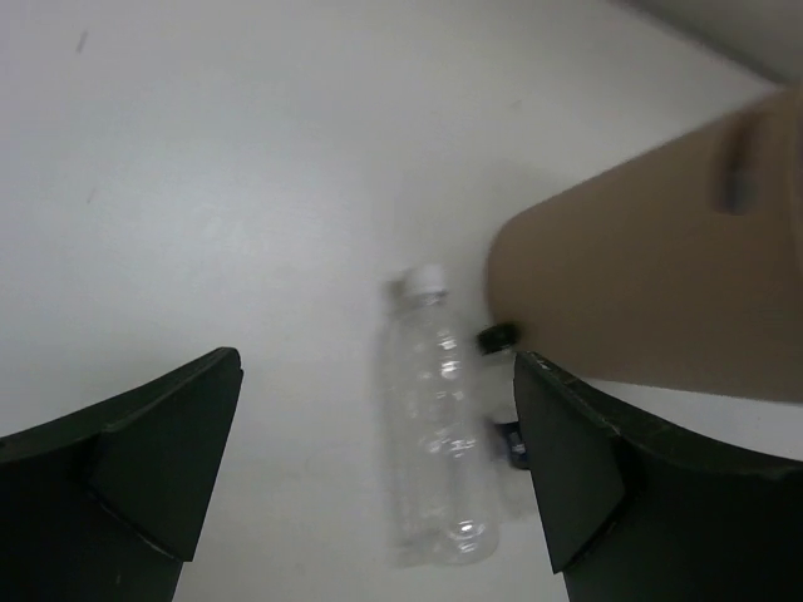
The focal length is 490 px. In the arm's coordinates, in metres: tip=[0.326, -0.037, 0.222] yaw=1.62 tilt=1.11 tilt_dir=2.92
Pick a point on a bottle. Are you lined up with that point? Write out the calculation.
Bottle: pixel (449, 517)
Spot straight below the gripper: (240, 371)
Offset right in the picture ≈ 0.171 m
Offset up in the picture ≈ -0.116 m
Picture right, in the arm's axes = (cos(yaw), sin(yaw)) = (cos(1.62), sin(1.62)) = (-0.049, 0.999)
Picture up, in the arm's axes = (-sin(yaw), cos(yaw)) = (-0.999, -0.049)
Move = offset right * picture right + offset up * picture up = 0.171 * (-0.049, 0.999) + (-0.116) * (-0.999, -0.049) = (0.108, 0.177) m
Goal = tip + move = (0.326, -0.037) + (0.108, 0.177) = (0.434, 0.140) m
Length of the move = sqrt(0.108^2 + 0.177^2) = 0.207 m
Lined up (within 0.02 m)? 0.207 >= 0.02, so no
